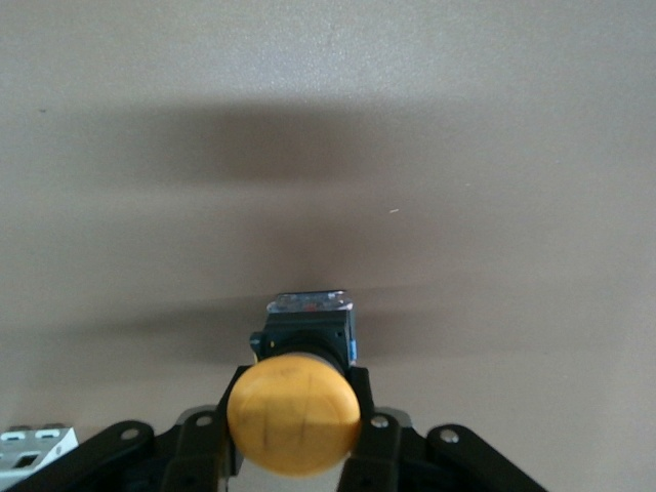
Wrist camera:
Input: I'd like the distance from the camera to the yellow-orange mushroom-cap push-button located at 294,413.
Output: About 11.5cm.
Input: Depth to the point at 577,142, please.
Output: About 16.8cm.
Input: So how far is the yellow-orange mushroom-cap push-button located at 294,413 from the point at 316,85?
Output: About 12.0cm.
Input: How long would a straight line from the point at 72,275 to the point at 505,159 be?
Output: About 19.8cm.
